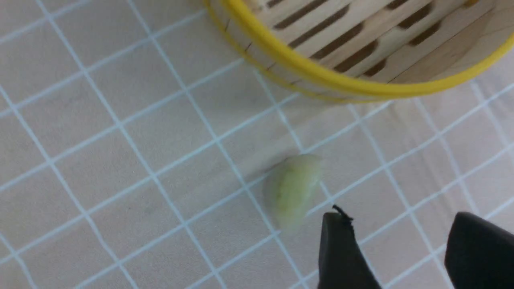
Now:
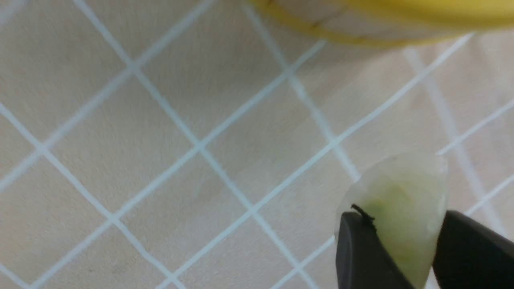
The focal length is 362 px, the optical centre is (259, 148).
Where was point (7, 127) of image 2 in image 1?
[101, 110]
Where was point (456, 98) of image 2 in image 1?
[380, 141]
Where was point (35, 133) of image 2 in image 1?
[117, 117]
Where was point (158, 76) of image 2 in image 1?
[197, 95]
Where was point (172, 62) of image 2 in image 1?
[208, 89]
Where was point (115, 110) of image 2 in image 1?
[167, 112]
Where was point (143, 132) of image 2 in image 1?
[181, 128]
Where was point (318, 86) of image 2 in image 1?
[293, 118]
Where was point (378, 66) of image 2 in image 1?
[331, 112]
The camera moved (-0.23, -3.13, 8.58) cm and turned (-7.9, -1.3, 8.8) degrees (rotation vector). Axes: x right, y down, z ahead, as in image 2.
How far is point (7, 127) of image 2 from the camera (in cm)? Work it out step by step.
Match in image 1: (101, 110)
Lens distortion: small
Without the rotation = (101, 110) rotated by (7.9, 1.3, -8.8) degrees = (100, 84)
Disparity in x = 100 - 7 = 93 px
Pixels from centre = 100 - 259 = -159 px
Depth = (focal length * move right - pixels from centre * move ahead) / disparity = (362 * (-0.23) - (-159) * 8.58) / 93 = (-83.26 - (-1364.22)) / 93 = 1280.96 / 93 = 13.8 cm
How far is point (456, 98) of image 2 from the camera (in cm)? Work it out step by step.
Match in image 1: (380, 141)
Lens distortion: small
Without the rotation = (380, 141) rotated by (7.9, 1.3, -8.8) degrees = (385, 71)
Disparity in x = 385 - 456 = -71 px
Pixels from centre = 385 - 259 = 126 px
Depth = (focal length * move right - pixels from centre * move ahead) / disparity = (362 * (-0.23) - 126 * 8.58) / (-71) = (-83.26 - 1081.08) / (-71) = -1164.34 / (-71) = 16.4 cm
